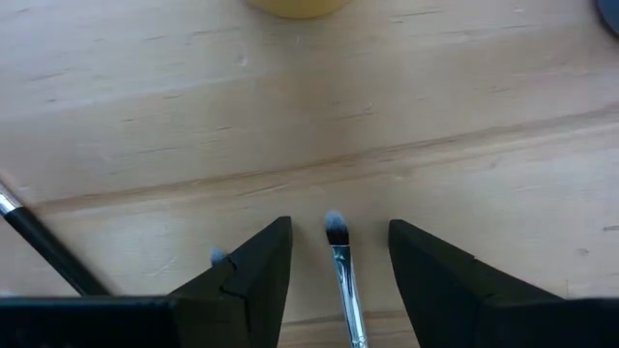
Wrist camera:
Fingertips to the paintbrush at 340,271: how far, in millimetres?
About 13 mm straight-line.
